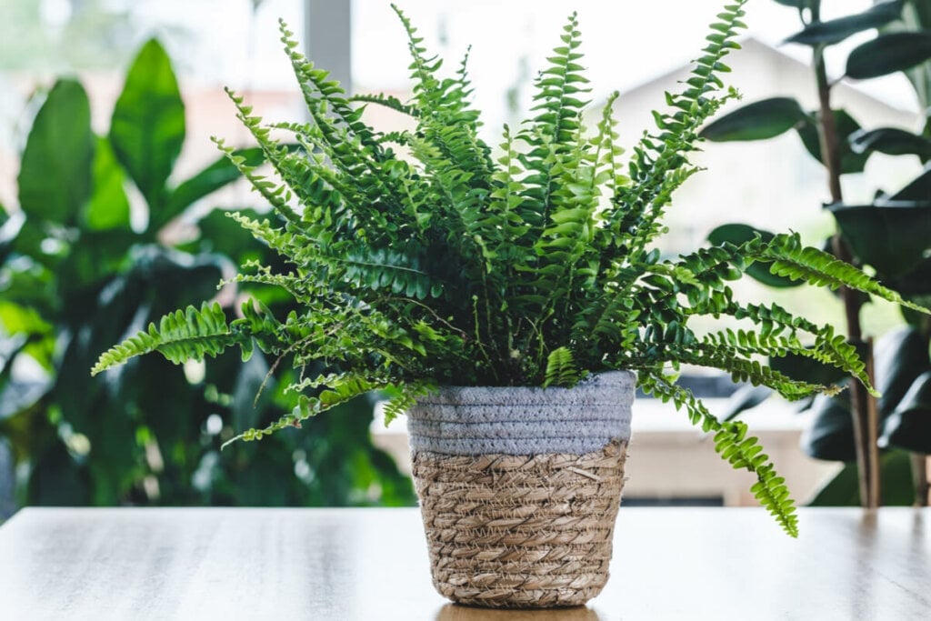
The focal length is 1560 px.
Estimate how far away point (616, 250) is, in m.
1.005
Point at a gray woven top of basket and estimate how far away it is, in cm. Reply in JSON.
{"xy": [525, 418], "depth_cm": 100.7}
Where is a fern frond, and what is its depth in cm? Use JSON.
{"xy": [315, 405], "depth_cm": 98.9}
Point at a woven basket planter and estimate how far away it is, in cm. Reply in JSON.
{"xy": [521, 489], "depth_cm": 100.7}
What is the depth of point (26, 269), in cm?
226.6
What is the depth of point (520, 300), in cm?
100.3
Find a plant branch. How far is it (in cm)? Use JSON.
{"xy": [850, 300], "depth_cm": 173.0}
